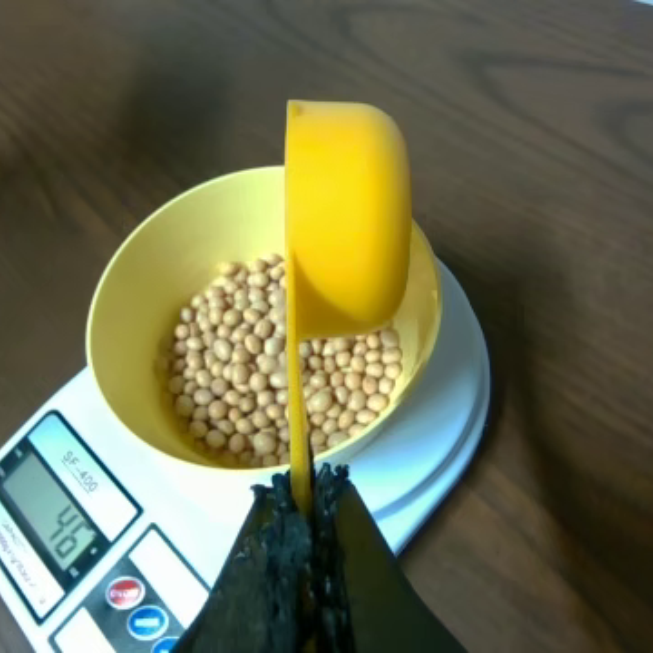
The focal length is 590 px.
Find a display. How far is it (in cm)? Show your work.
Location: (60, 525)
Edges: (29, 525), (66, 495)
Size in the image = √((66 - 29)² + (525 - 495)²) = 48 px
True size ≈ 1.9 cm
Depth = focal length × true size / size in the image = 590 × 1.9 / 48 = 23.4 cm
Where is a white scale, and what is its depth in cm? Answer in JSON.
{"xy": [100, 541], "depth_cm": 22.6}
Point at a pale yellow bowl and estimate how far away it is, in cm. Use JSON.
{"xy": [216, 225], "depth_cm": 23.6}
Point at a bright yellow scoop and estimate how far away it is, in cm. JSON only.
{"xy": [365, 216], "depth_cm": 11.4}
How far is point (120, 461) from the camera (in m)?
0.239
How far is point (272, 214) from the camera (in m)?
0.233
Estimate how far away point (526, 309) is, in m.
0.272
